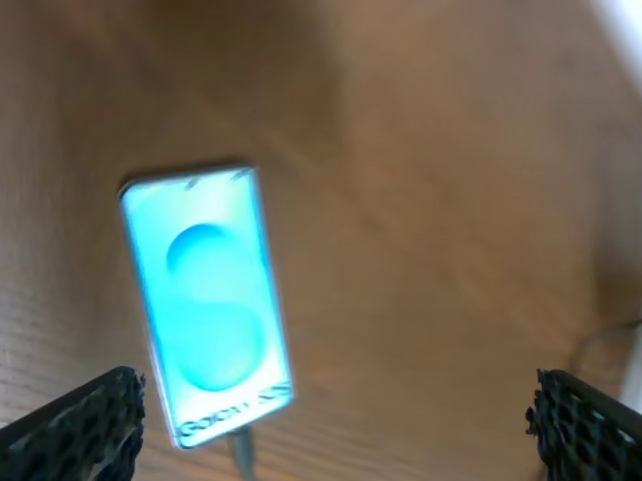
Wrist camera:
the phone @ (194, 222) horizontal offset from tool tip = 7.3 cm to the left
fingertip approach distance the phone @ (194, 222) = 13.5 cm
